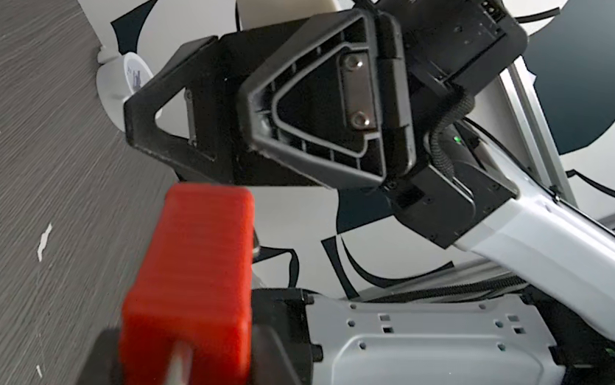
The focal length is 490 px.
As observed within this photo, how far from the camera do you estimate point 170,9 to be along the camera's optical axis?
2.076ft

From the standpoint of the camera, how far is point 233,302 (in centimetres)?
7.9

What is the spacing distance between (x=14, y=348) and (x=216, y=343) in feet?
1.081

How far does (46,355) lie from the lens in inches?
14.25

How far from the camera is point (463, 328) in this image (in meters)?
0.482

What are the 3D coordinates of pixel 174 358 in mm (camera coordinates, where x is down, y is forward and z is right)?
(22, 74, -19)

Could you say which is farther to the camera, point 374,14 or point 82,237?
point 82,237

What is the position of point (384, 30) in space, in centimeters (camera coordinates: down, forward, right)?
(-6.4, 21.4, 3.1)

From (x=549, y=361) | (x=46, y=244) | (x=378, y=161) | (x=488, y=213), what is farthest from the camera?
(x=549, y=361)

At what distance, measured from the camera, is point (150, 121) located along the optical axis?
172 mm

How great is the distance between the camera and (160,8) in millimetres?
630

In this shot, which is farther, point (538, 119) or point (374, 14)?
point (538, 119)

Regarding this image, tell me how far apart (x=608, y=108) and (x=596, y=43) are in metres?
0.084

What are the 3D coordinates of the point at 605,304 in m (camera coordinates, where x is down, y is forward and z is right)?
(0.064, 0.427, 0.195)

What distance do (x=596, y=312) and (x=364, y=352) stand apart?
0.162m

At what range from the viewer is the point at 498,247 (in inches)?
14.64

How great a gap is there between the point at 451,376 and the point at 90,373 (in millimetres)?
436

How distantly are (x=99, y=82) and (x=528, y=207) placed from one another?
436 millimetres

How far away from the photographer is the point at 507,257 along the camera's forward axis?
1.249 ft

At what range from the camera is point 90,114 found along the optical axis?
513 millimetres

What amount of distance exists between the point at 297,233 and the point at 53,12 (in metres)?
0.482

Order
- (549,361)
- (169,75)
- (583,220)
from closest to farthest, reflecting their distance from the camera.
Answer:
(169,75)
(583,220)
(549,361)

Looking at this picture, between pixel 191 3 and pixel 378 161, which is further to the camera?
pixel 191 3
